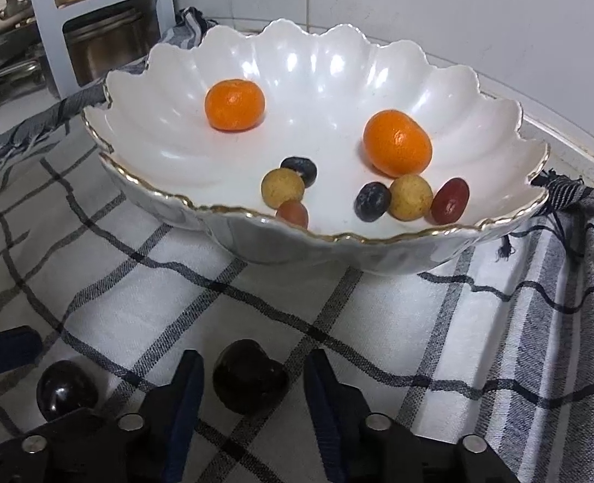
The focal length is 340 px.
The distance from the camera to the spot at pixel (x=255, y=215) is 0.092 m.
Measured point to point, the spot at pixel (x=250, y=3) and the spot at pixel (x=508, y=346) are 0.414 m apart.
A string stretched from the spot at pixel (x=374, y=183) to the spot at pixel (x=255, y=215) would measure 0.107 m.
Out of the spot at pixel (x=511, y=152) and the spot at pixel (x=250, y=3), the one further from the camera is the spot at pixel (x=250, y=3).
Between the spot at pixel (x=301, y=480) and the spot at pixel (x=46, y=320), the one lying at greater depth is the spot at pixel (x=46, y=320).
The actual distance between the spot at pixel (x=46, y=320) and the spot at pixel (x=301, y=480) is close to 0.147 m.
